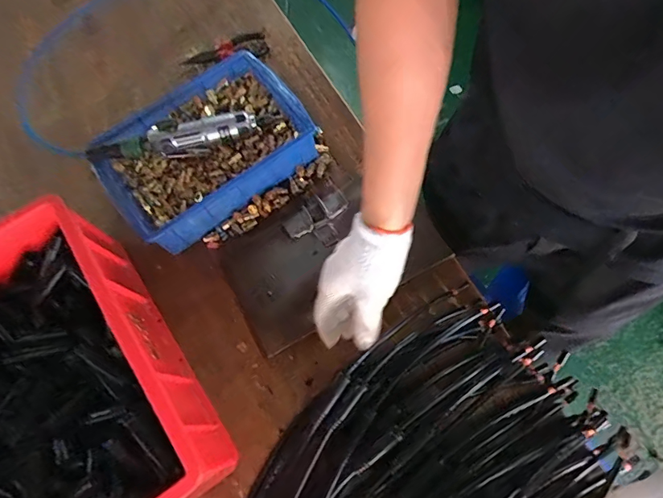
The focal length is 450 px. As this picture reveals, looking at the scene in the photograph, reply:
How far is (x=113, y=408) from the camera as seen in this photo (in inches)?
21.33

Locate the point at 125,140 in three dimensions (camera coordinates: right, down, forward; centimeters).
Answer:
(-30.9, -16.3, 70.2)

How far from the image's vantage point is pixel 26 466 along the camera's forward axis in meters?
0.521

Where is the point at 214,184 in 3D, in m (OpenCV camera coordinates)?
(-0.179, -0.100, 0.709)

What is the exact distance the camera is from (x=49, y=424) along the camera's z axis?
541mm

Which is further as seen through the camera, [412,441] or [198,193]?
[198,193]

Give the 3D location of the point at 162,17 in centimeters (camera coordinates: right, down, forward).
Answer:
(-29.7, -41.0, 82.0)

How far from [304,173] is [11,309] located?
42.8 centimetres

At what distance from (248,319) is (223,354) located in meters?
0.057

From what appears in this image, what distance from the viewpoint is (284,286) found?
648 millimetres

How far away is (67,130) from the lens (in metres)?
0.852

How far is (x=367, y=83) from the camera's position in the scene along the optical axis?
404mm

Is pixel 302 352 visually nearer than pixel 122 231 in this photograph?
Yes

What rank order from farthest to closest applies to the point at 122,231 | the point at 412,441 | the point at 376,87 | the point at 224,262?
1. the point at 122,231
2. the point at 224,262
3. the point at 412,441
4. the point at 376,87

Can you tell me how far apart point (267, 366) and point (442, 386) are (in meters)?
0.236

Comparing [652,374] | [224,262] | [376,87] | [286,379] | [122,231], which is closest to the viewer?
[376,87]

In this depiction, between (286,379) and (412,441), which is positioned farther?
(286,379)

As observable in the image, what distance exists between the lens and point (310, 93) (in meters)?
0.791

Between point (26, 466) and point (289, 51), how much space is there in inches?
27.99

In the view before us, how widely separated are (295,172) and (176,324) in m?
0.284

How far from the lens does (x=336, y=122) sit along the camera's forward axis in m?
0.748

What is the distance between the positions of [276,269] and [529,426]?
395 millimetres

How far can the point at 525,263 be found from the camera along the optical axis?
641 mm
